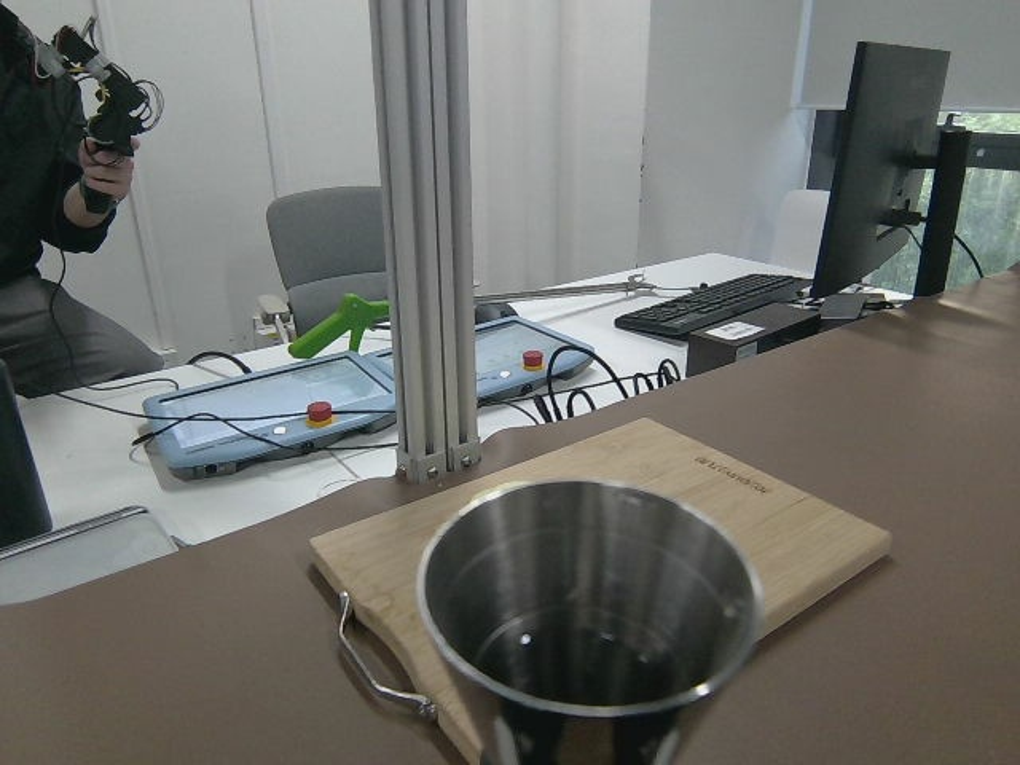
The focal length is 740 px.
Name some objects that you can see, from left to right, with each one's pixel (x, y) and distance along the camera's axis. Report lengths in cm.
- blue control panel: [220, 427], 89.0 cm
- red emergency stop button: [317, 413], 88.9 cm
- gray office chair: [327, 244], 209.5 cm
- blue control panel: [502, 372], 105.2 cm
- red emergency stop button: [533, 360], 104.1 cm
- black keyboard: [710, 305], 130.7 cm
- black box: [764, 329], 108.5 cm
- wooden cutting board: [800, 545], 50.2 cm
- black computer monitor: [888, 129], 100.6 cm

